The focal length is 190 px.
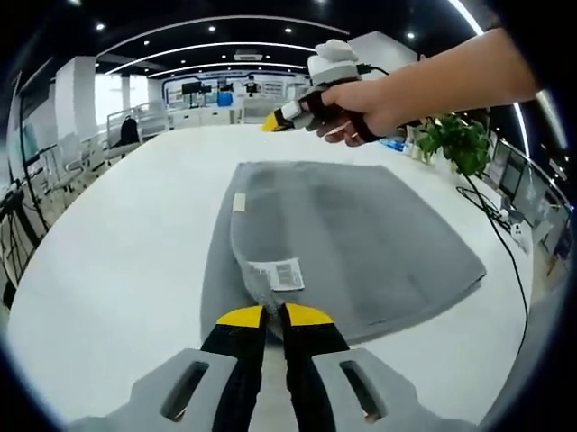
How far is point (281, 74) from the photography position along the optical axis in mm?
4965

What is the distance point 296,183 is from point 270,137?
398mm

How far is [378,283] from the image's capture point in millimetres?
164

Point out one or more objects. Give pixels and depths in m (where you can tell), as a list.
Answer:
- green plant (455,139)
- white label (278,274): 0.163 m
- white table (117,270)
- grey towel (361,243): 0.209 m

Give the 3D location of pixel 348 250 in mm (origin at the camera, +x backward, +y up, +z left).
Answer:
(-198, -34, -72)

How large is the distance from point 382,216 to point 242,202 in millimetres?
208

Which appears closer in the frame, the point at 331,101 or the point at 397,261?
the point at 397,261

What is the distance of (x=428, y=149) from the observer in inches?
22.18

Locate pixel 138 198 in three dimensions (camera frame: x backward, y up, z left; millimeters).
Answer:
(-256, 36, 243)

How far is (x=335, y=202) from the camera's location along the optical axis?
28.2 cm

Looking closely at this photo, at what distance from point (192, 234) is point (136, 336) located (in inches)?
5.11

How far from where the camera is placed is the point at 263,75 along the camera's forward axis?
15.977ft

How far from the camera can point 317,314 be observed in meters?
0.094

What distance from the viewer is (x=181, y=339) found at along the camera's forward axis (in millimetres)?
106

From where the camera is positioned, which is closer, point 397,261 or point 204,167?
point 397,261

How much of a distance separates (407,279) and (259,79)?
6.647 m

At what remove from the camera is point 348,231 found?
0.734 ft

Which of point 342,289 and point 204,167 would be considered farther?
point 204,167
